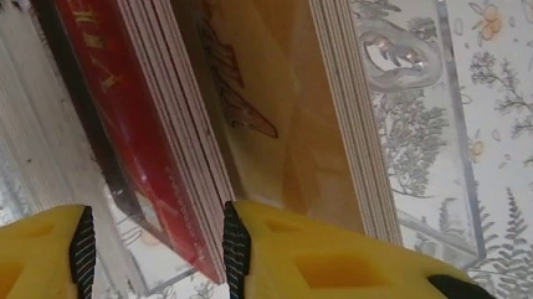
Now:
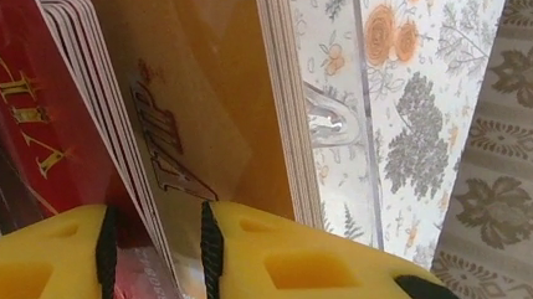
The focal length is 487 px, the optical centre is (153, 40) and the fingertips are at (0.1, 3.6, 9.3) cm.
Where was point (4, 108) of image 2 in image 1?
[77, 32]
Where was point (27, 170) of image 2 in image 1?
[93, 86]
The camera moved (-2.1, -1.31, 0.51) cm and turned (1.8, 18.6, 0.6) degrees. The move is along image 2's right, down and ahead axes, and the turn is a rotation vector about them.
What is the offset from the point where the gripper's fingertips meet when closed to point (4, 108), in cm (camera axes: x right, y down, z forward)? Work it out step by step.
Same point in image 1: (77, 32)
Lens distortion: small
Corrected for the turn = (77, 32) rotated by (-1.8, -18.6, -0.6) degrees = (-100, 49)
Parallax in x = -100 - 4 = -104 px
Pixels from centre = -100 - 153 = -253 px
Depth = (focal length × move right - pixels from centre × move ahead) / parallax = (487 × (-2.1) - (-253) × 0.51) / (-104) = (-1022.7 - (-129.03)) / (-104) = -893.67 / (-104) = 8.6 cm
Right of the camera = (x - centre x) × depth / focal length = (4 - 153) × 8.6 / 487 = -2.6 cm
Down from the camera = (y - centre y) × depth / focal length = (108 - 40) × 8.6 / 487 = 1.2 cm
Offset = (right, down, depth) - fingertips = (-2.6, 1.2, 8.6) - (0.1, 3.6, 9.3) = (-2.7, -2.4, -0.7) cm
Between the fingers? no
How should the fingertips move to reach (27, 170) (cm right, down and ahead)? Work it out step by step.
Same point in image 1: (93, 86)
Lens distortion: small
Corrected for the turn = (93, 86) rotated by (-1.8, -18.6, -0.6) degrees = (-81, 109)
Parallax in x = -81 - 27 = -108 px
Pixels from centre = -81 - 153 = -234 px
Depth = (focal length × move right - pixels from centre × move ahead) / parallax = (487 × (-2.1) - (-234) × 0.51) / (-108) = (-1022.7 - (-119.34)) / (-108) = -903.36 / (-108) = 8.4 cm
Right of the camera = (x - centre x) × depth / focal length = (27 - 153) × 8.4 / 487 = -2.2 cm
Down from the camera = (y - centre y) × depth / focal length = (170 - 40) × 8.4 / 487 = 2.2 cm
Offset = (right, down, depth) - fingertips = (-2.2, 2.2, 8.4) - (0.1, 3.6, 9.3) = (-2.3, -1.4, -0.9) cm
Between the fingers? maybe
